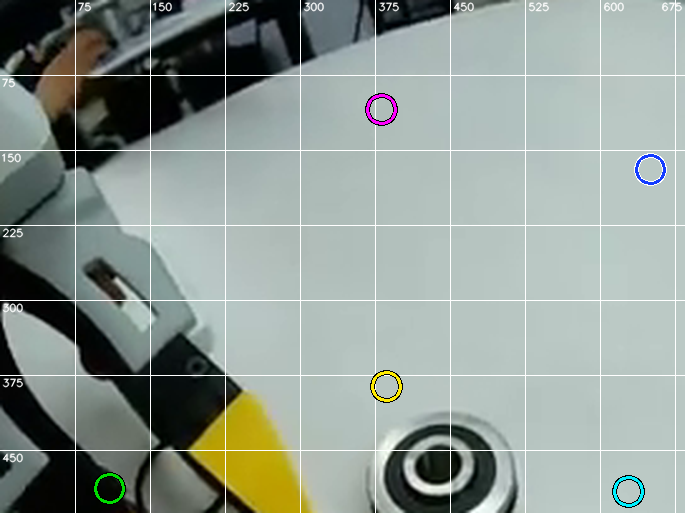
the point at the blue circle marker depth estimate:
0.284 metres
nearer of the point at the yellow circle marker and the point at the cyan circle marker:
the point at the cyan circle marker
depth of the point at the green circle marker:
0.109 metres
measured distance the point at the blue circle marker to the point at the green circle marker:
0.317 metres
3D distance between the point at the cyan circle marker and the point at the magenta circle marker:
0.369 metres
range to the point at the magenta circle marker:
0.442 metres
